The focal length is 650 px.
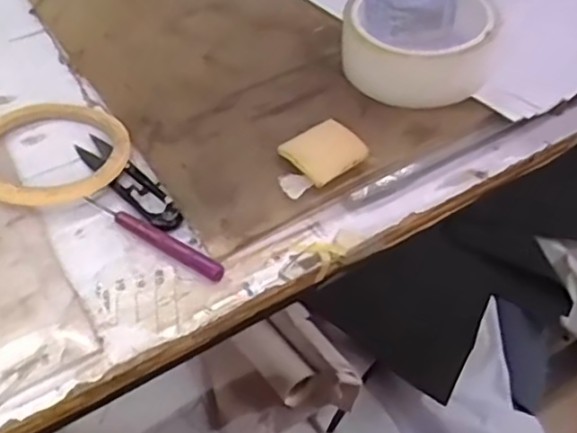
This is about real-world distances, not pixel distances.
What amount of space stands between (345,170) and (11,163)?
0.668 feet

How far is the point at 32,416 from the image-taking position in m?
0.288

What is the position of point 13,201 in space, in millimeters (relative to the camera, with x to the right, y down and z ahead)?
(-154, -8, 360)

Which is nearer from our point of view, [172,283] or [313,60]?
[172,283]

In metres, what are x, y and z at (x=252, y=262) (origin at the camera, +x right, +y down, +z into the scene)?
(-0.019, 0.024, 0.344)

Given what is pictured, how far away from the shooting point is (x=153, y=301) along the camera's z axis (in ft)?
1.078

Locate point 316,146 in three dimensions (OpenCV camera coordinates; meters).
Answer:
(0.016, -0.039, 0.367)

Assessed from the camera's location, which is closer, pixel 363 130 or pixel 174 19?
pixel 363 130

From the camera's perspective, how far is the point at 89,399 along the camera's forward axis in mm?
299

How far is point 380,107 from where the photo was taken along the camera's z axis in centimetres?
40.8

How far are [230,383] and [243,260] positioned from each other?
516 millimetres

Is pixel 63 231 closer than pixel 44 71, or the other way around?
pixel 63 231

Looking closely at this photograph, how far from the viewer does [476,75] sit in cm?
40.0

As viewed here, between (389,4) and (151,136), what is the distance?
166mm

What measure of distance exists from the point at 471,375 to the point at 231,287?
63.0 cm

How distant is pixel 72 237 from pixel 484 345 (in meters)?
0.662

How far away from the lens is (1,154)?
39.6 centimetres

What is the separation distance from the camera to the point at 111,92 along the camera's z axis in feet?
1.426

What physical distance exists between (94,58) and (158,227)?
0.563 ft

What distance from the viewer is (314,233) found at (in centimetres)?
35.7

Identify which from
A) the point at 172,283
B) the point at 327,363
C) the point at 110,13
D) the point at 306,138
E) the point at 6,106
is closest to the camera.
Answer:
the point at 172,283

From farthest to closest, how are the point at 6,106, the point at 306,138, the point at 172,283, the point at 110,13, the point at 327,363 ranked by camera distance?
the point at 327,363, the point at 110,13, the point at 6,106, the point at 306,138, the point at 172,283

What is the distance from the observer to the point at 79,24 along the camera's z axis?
48.3 centimetres
